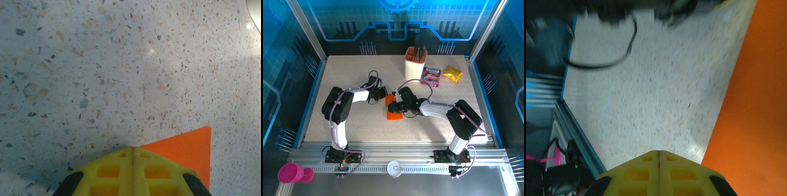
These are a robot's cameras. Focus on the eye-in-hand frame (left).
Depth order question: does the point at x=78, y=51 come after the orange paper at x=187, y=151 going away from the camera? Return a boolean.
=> false
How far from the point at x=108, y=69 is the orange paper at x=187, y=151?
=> Straight line: 8.9 cm.
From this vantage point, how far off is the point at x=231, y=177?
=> About 16.9 cm from the camera.
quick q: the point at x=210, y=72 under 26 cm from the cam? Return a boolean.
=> true
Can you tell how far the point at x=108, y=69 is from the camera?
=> I'd estimate 8.4 cm.
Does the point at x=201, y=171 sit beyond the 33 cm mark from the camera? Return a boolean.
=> false
